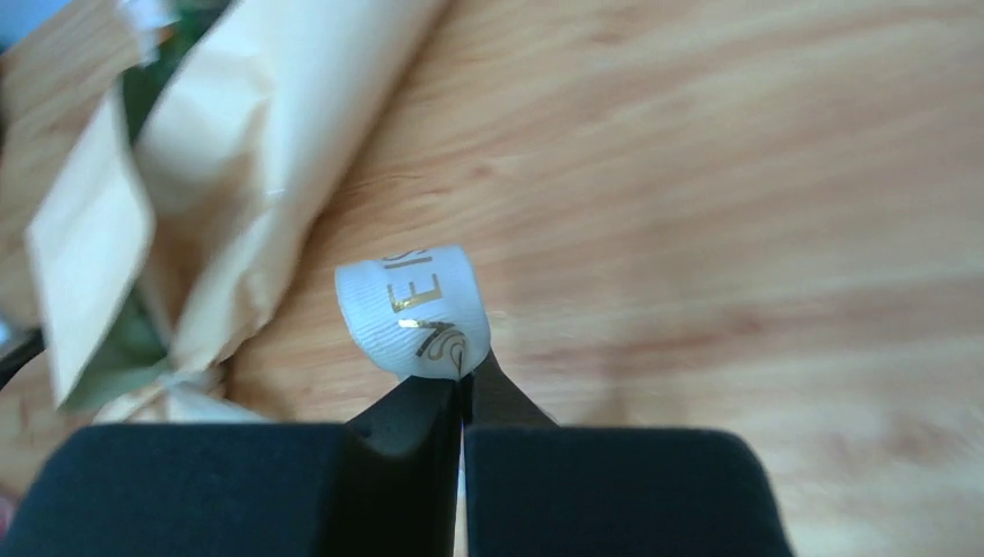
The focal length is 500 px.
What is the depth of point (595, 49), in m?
0.268
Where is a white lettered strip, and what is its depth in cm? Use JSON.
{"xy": [407, 295], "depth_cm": 10.3}
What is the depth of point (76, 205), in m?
0.286
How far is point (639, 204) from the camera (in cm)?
24.9
